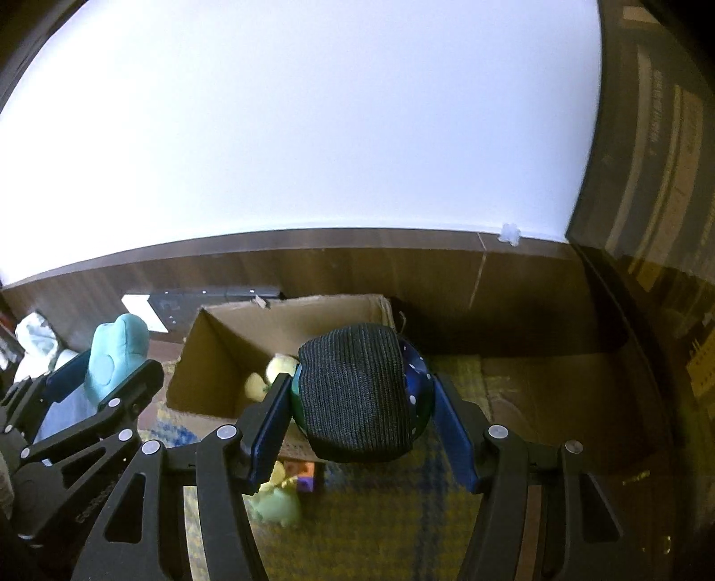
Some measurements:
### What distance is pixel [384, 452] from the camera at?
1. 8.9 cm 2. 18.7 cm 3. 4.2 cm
1

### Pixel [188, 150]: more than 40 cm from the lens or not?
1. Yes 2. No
2

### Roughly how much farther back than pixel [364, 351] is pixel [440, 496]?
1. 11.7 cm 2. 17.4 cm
2

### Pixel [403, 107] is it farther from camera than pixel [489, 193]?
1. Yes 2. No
2

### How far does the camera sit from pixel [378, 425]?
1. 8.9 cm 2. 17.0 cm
1

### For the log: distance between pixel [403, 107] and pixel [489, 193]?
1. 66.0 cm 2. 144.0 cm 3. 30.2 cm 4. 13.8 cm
4

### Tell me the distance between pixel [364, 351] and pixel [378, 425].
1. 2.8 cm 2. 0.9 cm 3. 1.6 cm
1

